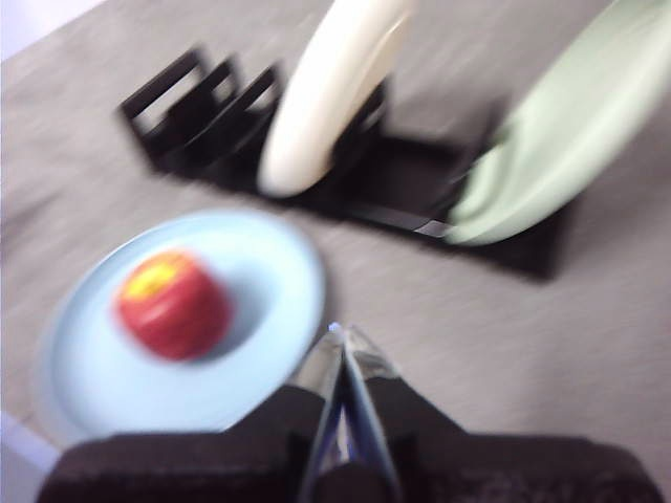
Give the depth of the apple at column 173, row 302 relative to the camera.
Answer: 11.2 inches
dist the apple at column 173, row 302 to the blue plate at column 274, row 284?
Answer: 3.7 inches
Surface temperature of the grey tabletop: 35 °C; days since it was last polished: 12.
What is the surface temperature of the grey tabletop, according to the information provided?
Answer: The surface temperature of the grey tabletop is 35 °C.
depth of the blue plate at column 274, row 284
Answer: 14.4 inches
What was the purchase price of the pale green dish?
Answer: The price of the pale green dish cannot be determined from the photo.
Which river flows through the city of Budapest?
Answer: The Danube
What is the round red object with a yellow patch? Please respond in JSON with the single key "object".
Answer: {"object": "apple"}
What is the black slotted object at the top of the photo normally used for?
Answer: Holding dishes upright
